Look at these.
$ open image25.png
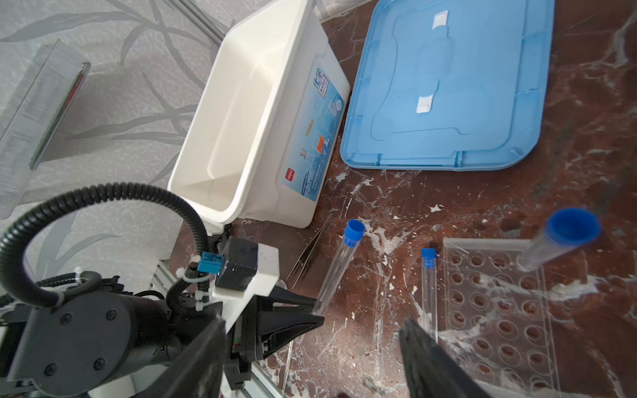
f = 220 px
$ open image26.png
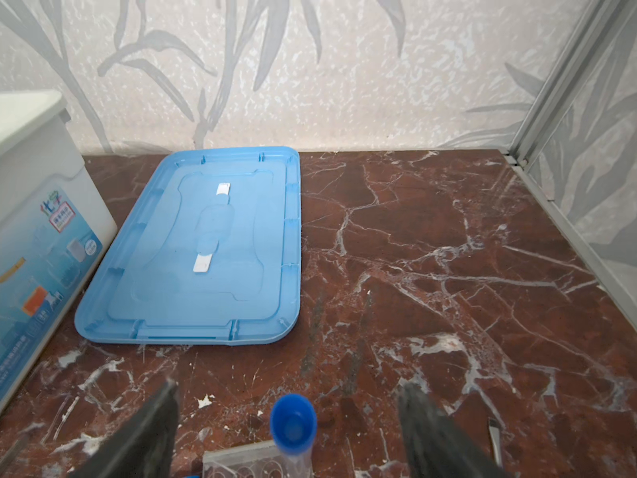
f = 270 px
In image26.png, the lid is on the left.
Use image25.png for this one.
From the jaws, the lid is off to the right as seen in the photo.
